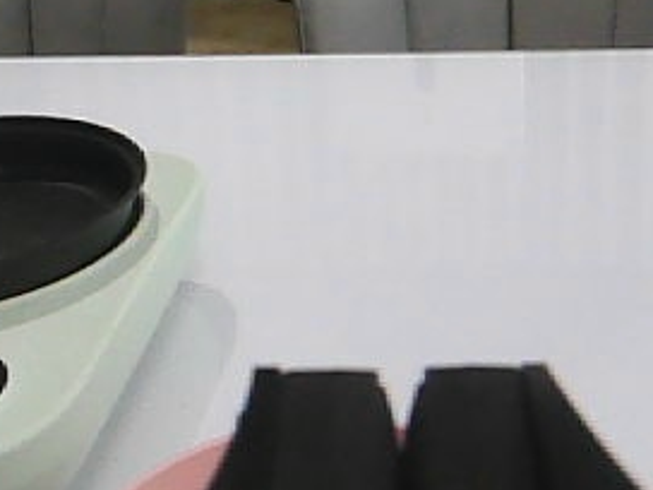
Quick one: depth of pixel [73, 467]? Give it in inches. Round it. 16 inches.
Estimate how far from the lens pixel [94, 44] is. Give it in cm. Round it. 146 centimetres.
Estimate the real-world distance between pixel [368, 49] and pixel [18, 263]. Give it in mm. 873 millimetres.
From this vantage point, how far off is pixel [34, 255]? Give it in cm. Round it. 45 centimetres.
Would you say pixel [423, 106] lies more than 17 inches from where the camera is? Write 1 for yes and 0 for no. 1
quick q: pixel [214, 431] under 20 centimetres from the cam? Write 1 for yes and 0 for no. 0
